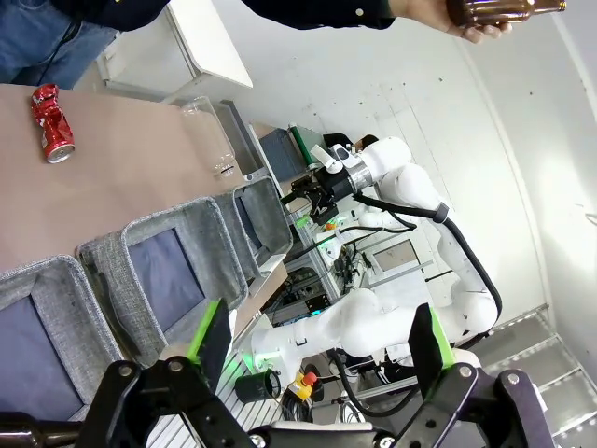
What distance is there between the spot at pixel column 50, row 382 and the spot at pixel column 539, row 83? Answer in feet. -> 9.5 feet
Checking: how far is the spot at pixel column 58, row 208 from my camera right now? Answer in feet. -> 1.5 feet
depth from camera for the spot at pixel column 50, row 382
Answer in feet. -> 1.0 feet
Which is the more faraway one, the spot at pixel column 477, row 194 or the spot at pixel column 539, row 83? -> The spot at pixel column 477, row 194
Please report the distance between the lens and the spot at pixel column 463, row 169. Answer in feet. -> 9.1 feet
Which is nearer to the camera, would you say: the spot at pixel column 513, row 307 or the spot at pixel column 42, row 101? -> The spot at pixel column 42, row 101
